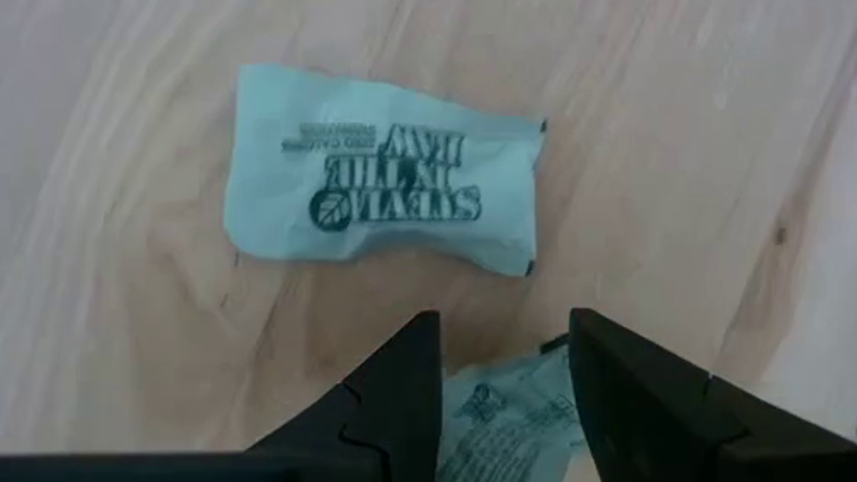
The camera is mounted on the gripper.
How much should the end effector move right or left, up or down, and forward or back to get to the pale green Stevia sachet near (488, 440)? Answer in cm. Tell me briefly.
About 0.3 centimetres left, 2.2 centimetres down and 0.8 centimetres back.
